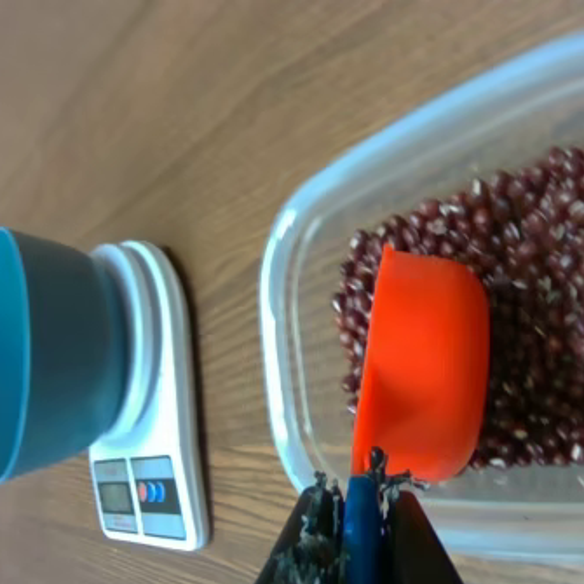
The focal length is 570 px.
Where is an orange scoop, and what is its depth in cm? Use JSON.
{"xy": [422, 394], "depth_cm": 13.5}
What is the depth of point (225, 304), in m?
0.36
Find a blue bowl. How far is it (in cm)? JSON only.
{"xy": [46, 323], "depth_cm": 32.0}
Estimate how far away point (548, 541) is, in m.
0.13
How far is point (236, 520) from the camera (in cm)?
34.6
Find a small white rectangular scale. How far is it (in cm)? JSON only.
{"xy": [147, 473], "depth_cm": 38.8}
